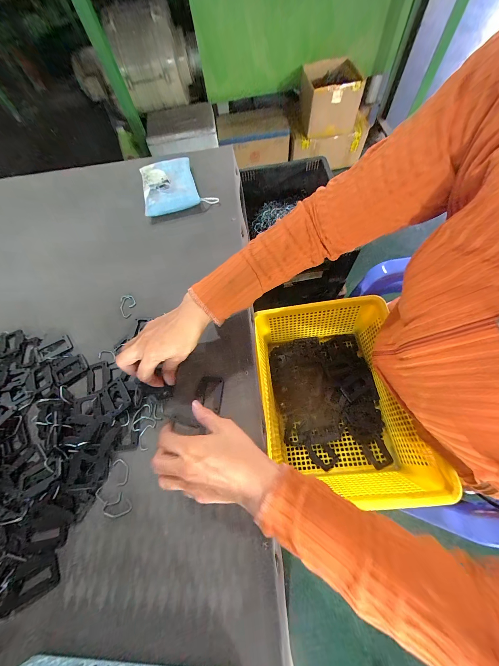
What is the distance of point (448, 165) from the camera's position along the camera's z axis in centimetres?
17.6

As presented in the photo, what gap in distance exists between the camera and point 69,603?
254 millimetres

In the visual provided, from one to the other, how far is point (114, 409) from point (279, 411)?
276 millimetres

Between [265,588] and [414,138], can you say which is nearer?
[414,138]

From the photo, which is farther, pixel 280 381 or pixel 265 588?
pixel 280 381

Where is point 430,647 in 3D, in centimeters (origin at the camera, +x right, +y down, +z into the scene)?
(12.9, 22.3, 16.3)

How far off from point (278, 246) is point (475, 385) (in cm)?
23.6

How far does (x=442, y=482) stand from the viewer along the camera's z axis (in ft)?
0.968

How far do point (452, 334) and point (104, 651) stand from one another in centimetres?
45.2

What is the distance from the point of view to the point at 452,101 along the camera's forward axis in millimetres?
161

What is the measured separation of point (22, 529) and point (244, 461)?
303 mm

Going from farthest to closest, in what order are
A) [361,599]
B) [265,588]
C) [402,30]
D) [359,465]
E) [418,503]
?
[402,30], [359,465], [418,503], [265,588], [361,599]

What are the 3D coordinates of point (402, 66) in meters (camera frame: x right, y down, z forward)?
(1.050, -1.825, 1.573)

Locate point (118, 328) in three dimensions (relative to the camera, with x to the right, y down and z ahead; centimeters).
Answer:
(-22.3, -0.8, 39.0)

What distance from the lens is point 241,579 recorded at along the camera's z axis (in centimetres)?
25.1

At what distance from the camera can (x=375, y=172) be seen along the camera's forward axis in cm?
21.7

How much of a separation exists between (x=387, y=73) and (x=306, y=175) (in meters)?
1.847

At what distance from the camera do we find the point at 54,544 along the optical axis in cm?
27.8

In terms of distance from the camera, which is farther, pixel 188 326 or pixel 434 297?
pixel 188 326

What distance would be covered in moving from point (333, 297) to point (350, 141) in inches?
59.28

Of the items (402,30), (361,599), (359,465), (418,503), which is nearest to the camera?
(361,599)

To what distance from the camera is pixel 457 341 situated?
0.584ft

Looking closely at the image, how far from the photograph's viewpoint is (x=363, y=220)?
253mm
